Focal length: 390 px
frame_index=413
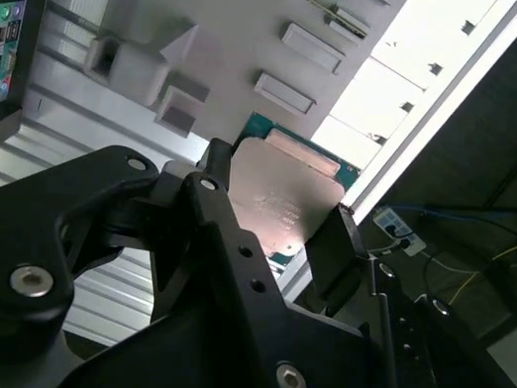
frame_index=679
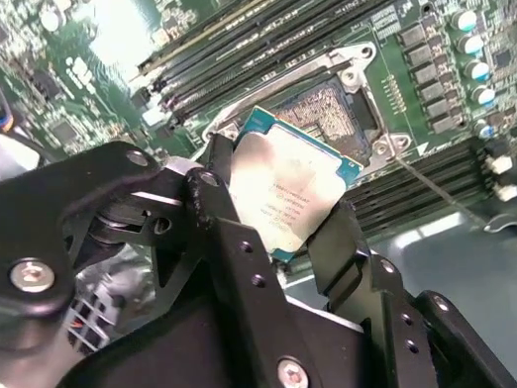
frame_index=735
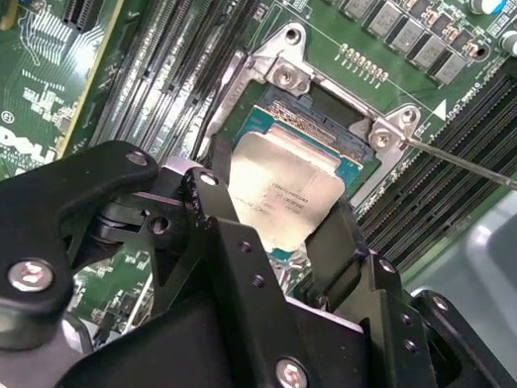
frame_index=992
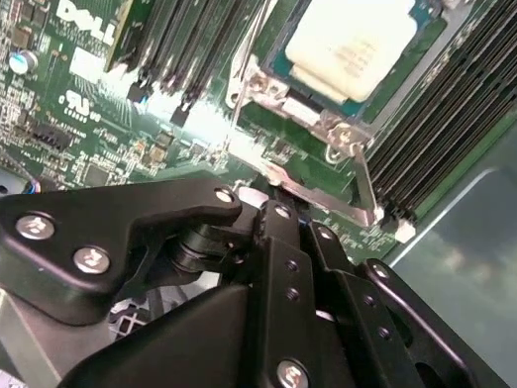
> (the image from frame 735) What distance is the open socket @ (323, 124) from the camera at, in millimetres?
Approximately 158 millimetres.
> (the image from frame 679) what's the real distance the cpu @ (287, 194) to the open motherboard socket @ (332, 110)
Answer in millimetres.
~89 millimetres
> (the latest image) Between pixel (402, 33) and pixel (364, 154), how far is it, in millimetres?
Estimated: 57 millimetres.
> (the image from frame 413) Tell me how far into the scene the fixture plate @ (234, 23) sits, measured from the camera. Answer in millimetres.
The camera is 342 millimetres from the fixture plate @ (234, 23).
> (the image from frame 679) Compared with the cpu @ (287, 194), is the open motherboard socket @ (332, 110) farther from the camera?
Yep
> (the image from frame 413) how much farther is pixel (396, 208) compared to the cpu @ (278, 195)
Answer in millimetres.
That's about 1226 millimetres.
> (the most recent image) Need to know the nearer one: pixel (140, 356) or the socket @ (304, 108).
Pixel (140, 356).
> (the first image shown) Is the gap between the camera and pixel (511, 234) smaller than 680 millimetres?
Nope
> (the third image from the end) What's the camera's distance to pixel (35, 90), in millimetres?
I'd say 216 millimetres.
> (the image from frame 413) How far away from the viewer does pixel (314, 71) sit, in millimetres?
Depth: 357 millimetres.
